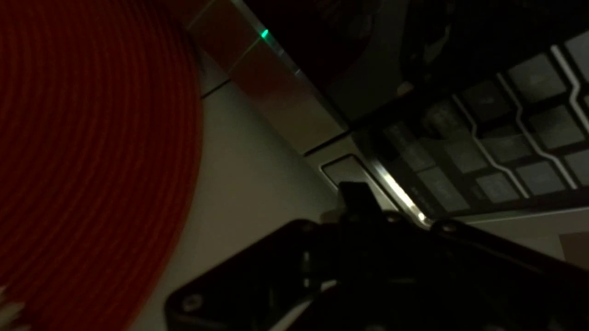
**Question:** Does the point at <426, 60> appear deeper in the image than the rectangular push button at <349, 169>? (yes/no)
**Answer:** No.

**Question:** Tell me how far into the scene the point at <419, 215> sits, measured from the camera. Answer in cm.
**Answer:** 18.7 cm.

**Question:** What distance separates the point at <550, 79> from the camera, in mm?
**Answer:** 116 mm.

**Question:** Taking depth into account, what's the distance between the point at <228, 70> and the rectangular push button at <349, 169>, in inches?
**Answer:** 3.5 in.

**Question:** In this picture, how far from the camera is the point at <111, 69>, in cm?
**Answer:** 17.4 cm.

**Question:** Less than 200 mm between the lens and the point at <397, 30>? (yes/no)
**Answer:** Yes.

